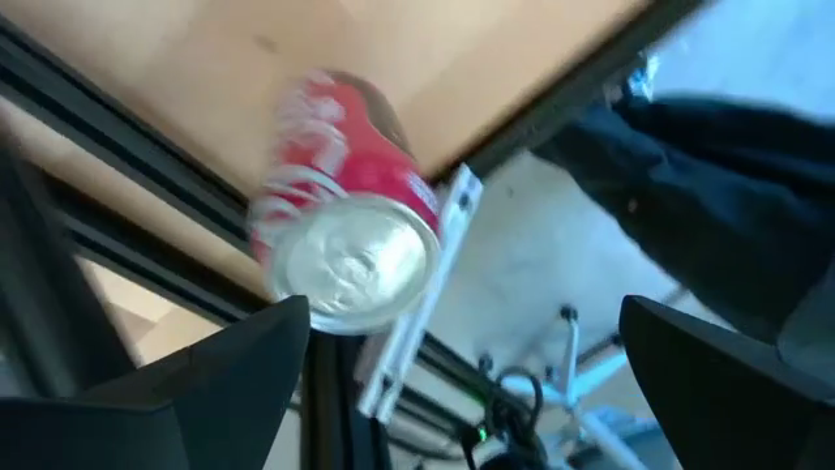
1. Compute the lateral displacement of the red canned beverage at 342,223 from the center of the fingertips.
left: 3.5 centimeters
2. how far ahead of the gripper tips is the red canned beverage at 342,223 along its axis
3.0 centimeters
